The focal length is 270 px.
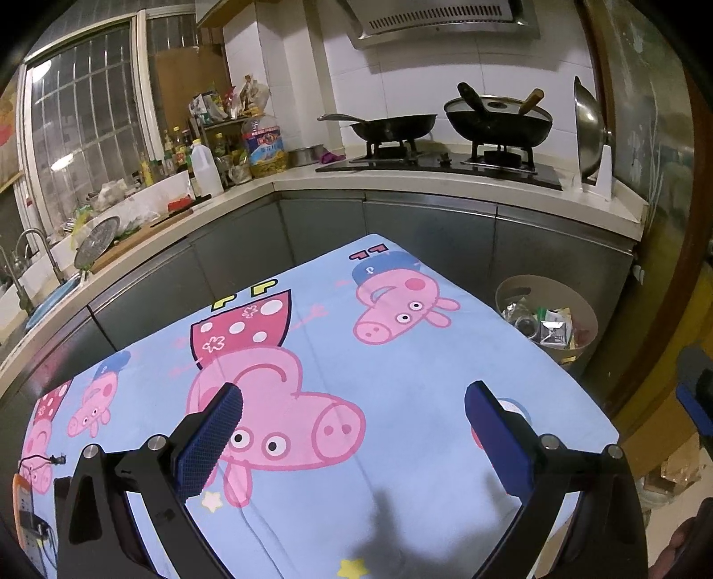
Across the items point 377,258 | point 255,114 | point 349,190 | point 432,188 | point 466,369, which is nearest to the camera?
point 466,369

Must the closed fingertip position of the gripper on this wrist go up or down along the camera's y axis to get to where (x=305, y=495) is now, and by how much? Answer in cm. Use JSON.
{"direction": "down", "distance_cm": 15.6}

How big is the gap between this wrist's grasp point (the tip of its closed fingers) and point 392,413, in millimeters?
185

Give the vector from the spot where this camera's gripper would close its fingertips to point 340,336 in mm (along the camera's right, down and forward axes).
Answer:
(-16, 10, 261)

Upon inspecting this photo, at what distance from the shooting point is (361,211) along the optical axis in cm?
78.9

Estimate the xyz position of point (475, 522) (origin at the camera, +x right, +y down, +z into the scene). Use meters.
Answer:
(0.117, 0.205, 0.178)

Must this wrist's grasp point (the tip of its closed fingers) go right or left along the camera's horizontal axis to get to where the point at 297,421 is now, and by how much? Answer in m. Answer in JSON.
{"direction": "left", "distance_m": 0.063}

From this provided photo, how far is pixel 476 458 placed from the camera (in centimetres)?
23.0

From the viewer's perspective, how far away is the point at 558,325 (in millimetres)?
340

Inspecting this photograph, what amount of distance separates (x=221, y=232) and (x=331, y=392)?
732mm

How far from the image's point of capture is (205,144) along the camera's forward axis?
38.05 inches

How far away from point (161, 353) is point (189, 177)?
1.046 meters

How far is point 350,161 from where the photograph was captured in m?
0.904

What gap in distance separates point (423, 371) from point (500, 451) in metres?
0.255

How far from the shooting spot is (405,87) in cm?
88.9

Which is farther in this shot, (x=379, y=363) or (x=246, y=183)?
(x=246, y=183)

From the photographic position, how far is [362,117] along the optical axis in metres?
1.096

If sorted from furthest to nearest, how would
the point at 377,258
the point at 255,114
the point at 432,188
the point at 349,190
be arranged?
the point at 255,114 → the point at 349,190 → the point at 432,188 → the point at 377,258

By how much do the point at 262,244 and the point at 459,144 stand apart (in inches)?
35.47

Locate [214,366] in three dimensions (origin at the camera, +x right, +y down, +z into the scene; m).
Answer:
(-0.210, 0.093, 0.375)

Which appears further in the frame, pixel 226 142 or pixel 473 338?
pixel 226 142

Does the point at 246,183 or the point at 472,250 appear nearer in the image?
the point at 472,250

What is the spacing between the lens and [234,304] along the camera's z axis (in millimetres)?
498

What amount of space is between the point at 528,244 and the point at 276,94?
4.225 feet

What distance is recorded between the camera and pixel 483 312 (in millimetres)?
378

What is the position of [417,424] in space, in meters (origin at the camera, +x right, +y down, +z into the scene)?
(0.072, 0.129, 0.274)

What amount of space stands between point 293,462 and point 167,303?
70.5 cm
